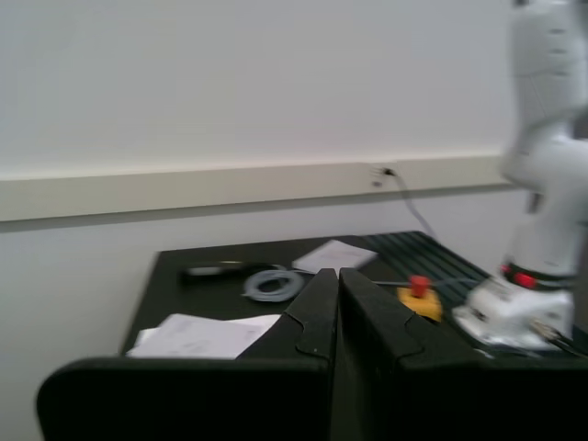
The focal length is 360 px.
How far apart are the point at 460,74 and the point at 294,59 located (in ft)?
1.944

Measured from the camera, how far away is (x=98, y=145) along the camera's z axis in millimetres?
1037

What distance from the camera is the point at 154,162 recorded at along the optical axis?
1.089 meters

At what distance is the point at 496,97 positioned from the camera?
4.256 ft

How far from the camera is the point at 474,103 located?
1283 millimetres

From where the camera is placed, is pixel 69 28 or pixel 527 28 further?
pixel 69 28

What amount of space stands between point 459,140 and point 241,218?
2.766 ft

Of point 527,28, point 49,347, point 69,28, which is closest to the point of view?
point 527,28

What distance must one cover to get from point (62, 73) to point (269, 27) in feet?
1.921

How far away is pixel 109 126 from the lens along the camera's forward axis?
1028 mm

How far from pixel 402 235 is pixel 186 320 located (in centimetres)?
84.1

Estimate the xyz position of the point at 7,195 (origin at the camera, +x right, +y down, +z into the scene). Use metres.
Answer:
(-0.840, -0.074, 1.009)

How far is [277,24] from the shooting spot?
1051mm

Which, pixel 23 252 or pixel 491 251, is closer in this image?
pixel 23 252

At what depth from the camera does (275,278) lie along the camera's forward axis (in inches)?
36.92

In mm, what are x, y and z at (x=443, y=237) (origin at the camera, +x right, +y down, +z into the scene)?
(561, 66, 1431)

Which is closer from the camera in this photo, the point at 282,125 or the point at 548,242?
the point at 548,242

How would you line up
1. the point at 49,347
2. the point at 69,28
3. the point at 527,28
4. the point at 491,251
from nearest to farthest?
the point at 527,28, the point at 69,28, the point at 49,347, the point at 491,251

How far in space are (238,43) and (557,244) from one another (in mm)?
948

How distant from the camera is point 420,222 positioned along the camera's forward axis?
1379mm

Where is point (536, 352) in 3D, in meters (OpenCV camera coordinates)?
(0.435, 0.245, 0.662)

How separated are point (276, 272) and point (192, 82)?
0.605 meters

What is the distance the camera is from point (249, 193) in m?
1.179
